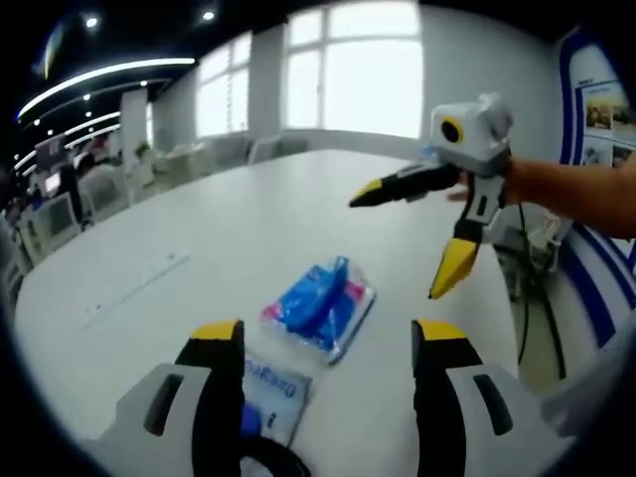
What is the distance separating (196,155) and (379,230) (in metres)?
2.891

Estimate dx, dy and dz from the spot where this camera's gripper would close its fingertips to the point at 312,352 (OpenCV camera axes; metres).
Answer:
(-0.013, 0.081, 0.084)

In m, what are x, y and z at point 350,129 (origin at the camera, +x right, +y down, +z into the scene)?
(0.264, -1.146, 2.109)

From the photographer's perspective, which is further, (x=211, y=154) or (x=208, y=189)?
(x=211, y=154)

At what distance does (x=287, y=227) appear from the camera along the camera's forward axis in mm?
468

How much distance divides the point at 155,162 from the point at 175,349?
3.369m

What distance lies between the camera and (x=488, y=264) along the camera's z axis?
13.70 inches

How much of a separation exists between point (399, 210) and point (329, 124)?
2004 millimetres

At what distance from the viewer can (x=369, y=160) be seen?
1.374 m

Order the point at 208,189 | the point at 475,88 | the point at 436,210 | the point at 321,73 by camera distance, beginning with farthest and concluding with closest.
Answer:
the point at 321,73 > the point at 475,88 > the point at 208,189 > the point at 436,210

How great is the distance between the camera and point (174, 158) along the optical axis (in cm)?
231.2

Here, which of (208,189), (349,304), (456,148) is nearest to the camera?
(456,148)

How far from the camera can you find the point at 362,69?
1.728 m

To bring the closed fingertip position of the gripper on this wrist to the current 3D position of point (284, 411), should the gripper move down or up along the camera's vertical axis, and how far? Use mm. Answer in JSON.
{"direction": "down", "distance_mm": 112}

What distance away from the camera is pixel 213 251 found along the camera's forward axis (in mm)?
369

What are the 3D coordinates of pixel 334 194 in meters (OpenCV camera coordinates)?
(0.027, -0.130, 0.681)

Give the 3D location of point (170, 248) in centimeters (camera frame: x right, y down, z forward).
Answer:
(-33.9, 3.2, 36.7)

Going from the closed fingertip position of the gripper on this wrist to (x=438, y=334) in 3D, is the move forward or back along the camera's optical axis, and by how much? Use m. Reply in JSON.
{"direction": "back", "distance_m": 0.040}

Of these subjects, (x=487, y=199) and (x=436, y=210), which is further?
(x=436, y=210)

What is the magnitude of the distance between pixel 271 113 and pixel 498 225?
2936mm

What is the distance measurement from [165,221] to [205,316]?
1.385ft

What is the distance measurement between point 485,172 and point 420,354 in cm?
17.3

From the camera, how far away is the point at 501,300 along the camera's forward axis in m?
0.256

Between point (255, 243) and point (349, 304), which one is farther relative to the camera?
point (255, 243)

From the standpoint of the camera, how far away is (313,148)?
94.21 inches

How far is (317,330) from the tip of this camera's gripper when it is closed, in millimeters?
116

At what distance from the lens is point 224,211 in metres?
0.542
